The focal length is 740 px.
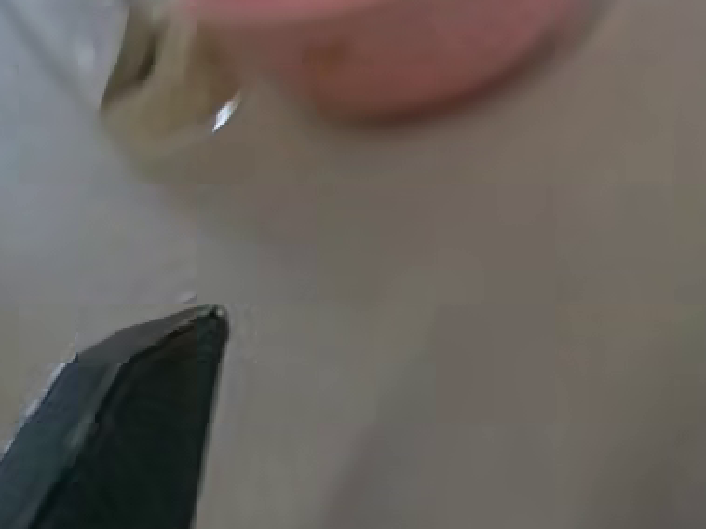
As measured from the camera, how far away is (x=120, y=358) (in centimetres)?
7.7

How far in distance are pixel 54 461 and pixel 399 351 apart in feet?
0.34

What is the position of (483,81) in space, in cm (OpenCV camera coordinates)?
(3.9, -5.5, 21.6)

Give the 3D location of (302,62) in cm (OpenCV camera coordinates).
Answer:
(-1.4, -5.9, 21.7)

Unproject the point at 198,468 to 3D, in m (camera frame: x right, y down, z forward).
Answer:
(-0.018, 0.023, 0.086)

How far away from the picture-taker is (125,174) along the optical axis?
26.6cm

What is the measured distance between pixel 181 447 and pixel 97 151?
224mm

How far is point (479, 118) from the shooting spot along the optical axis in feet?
0.69

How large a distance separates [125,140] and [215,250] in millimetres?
89

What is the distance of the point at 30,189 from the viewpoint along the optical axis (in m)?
0.28

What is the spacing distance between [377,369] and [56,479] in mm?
101

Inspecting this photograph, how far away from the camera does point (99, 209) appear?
0.26 m

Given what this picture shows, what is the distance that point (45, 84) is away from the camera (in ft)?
1.11

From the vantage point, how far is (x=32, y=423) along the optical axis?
7.0 centimetres

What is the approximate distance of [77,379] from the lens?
0.247 ft

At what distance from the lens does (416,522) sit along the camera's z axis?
0.416 ft

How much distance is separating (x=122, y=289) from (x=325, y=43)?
9.2 cm
